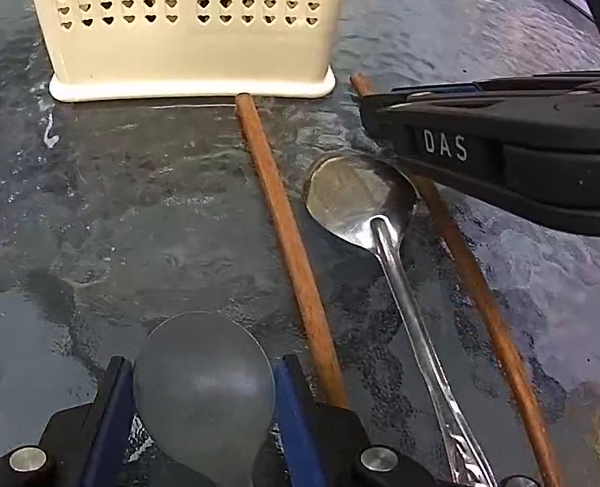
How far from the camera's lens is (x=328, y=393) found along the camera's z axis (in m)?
0.130

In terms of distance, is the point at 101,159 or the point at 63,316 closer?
the point at 63,316

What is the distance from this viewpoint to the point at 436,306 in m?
0.156

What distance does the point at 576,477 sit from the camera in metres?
0.124

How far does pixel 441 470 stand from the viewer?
0.398 ft

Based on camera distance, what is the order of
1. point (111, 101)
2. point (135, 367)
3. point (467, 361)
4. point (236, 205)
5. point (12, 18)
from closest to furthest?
1. point (135, 367)
2. point (467, 361)
3. point (236, 205)
4. point (111, 101)
5. point (12, 18)

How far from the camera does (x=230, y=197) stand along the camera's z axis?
174 millimetres

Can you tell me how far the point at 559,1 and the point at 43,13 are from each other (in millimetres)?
490

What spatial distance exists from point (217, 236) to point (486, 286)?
3.78 inches

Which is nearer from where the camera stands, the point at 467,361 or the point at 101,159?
the point at 467,361

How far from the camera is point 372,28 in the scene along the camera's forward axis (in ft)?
0.927

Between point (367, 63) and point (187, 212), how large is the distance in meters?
0.143

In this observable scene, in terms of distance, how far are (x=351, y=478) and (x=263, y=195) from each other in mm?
117

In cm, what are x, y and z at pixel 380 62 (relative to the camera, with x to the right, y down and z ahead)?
(4.7, -9.9, 25.4)

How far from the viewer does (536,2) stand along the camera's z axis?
39.4 centimetres

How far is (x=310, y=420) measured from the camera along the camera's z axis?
0.093 meters

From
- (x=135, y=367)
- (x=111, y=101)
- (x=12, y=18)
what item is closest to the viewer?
(x=135, y=367)

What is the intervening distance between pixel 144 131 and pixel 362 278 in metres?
0.108

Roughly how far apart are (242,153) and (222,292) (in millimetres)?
65

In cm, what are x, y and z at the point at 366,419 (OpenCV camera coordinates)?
(2.0, 4.8, 12.9)

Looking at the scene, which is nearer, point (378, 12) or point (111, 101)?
point (111, 101)

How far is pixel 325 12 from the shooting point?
0.186 metres

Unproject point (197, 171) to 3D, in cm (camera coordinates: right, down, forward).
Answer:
(-3.8, -2.7, 18.0)
